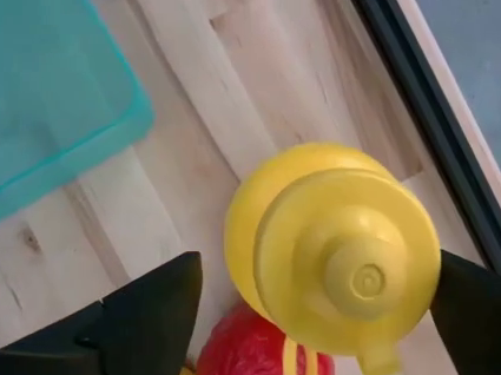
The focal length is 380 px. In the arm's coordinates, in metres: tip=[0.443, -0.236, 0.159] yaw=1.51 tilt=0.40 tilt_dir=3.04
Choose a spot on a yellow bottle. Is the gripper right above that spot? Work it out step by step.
Yellow bottle: at (331, 239)
Where the gripper would land: (321, 271)
Offset right in the picture ~ -0.001 m
Offset up in the picture ~ 0.010 m
Picture right, in the arm's axes = (cos(yaw), sin(yaw)) = (cos(1.51), sin(1.51)) = (0.061, 0.998)
Picture up, in the arm's axes = (-sin(yaw), cos(yaw)) = (-0.998, 0.061)
Move = offset right * picture right + offset up * picture up = -0.001 * (0.061, 0.998) + 0.010 * (-0.998, 0.061) = (-0.010, 0.000) m
New position = tip + move = (0.443, -0.236) + (-0.010, 0.000) = (0.433, -0.236) m
Distance to move = sqrt((-0.010)**2 + 0.000**2) = 0.010 m
Lined up (within 0.02 m)? 0.010 < 0.02, so yes
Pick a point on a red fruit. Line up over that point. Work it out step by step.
Red fruit: at (241, 355)
Where the gripper would land: (321, 271)
Offset right in the picture ~ -0.033 m
Offset up in the picture ~ -0.057 m
Picture right, in the arm's axes = (cos(yaw), sin(yaw)) = (cos(1.51), sin(1.51)) = (0.061, 0.998)
Picture up, in the arm's axes = (-sin(yaw), cos(yaw)) = (-0.998, 0.061)
Move = offset right * picture right + offset up * picture up = -0.033 * (0.061, 0.998) + (-0.057) * (-0.998, 0.061) = (0.055, -0.036) m
New position = tip + move = (0.443, -0.236) + (0.055, -0.036) = (0.498, -0.272) m
Distance to move = sqrt(0.055**2 + (-0.036)**2) = 0.066 m
Lined up before the move (within 0.02 m)? 0.066 >= 0.02, so no
